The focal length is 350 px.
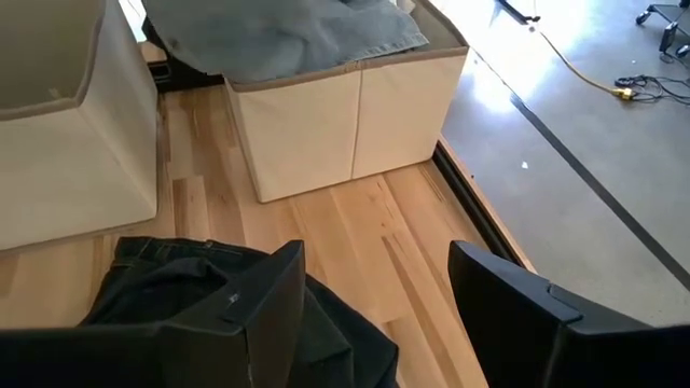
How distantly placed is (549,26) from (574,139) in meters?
1.423

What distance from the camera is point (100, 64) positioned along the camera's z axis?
1.273ft

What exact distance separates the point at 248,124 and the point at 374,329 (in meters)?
0.264

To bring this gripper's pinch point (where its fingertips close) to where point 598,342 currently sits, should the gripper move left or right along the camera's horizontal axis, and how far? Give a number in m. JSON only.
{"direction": "right", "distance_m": 0.026}

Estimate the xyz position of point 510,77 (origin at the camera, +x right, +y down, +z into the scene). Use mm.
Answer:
(1080, -795, 2363)

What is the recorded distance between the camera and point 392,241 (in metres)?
0.489

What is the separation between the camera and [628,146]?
2.011 meters

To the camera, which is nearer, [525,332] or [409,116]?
[525,332]

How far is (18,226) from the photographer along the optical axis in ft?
1.320

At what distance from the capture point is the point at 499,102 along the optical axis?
2.175 m

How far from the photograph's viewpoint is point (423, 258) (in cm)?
47.7

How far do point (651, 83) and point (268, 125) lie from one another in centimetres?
309.6

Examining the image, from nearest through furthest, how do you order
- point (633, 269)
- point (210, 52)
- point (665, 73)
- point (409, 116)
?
1. point (210, 52)
2. point (409, 116)
3. point (633, 269)
4. point (665, 73)

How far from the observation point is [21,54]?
0.494 meters

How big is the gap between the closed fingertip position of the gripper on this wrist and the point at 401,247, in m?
0.383

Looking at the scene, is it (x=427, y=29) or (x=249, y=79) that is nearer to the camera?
(x=249, y=79)

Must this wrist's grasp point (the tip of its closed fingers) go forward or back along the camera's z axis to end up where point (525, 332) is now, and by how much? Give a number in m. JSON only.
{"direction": "back", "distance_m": 0.040}

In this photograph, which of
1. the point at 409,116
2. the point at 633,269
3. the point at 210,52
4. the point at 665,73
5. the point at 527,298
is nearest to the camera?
the point at 527,298

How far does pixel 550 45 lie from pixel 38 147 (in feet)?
10.403

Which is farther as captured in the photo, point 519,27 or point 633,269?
point 519,27

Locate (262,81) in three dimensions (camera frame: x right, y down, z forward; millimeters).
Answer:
(-91, -115, 356)

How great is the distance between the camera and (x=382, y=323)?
0.417 meters

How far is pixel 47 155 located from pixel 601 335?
448 millimetres

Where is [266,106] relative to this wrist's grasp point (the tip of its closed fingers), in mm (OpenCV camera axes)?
(-101, -112, 263)

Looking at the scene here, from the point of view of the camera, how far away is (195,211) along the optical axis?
1.623ft

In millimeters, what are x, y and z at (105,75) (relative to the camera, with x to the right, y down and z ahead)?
(-281, -134, 392)

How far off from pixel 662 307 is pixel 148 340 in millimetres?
1944
